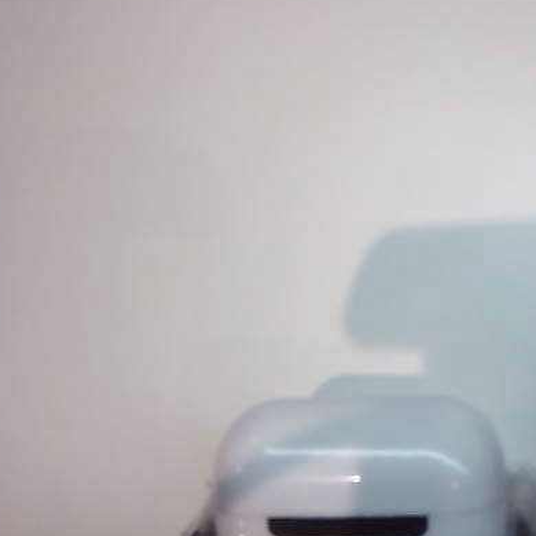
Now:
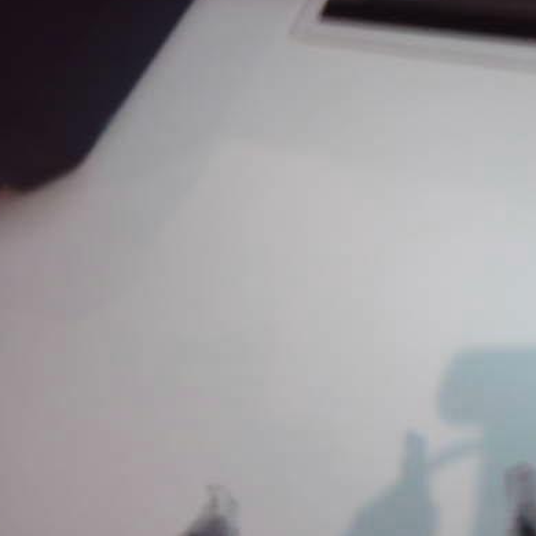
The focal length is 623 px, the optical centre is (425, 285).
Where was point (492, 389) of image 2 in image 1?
[434, 100]
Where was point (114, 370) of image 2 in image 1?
out of view
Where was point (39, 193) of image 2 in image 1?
out of view
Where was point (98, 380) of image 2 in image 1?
out of view
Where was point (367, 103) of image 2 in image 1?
out of view
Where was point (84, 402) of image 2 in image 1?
out of view
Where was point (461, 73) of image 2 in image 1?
out of view
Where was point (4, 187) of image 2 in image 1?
out of view
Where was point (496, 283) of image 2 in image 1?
out of view
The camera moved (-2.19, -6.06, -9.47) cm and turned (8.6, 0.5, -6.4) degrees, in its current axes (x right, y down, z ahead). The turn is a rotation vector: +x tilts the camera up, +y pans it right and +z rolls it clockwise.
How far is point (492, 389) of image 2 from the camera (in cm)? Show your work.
Same point in image 1: (434, 100)
Lens distortion: small
Without the rotation = (434, 100) rotated by (-8.6, -0.5, 6.4) degrees = (443, 200)
Shift in y = 200 - 389 = -189 px
Pixels from centre = 200 - 285 = -85 px
Depth = (focal length * move down - pixels from centre * move ahead) / shift = (623 * (-6.06) - (-85) * (-9.47)) / (-189) = (-3775.38 - 804.95) / (-189) = -4580.33 / (-189) = 24.2 cm
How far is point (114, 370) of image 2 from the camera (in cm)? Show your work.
Same point in image 1: out of view, so can't triangulate
Estimated depth: about 29.5 cm
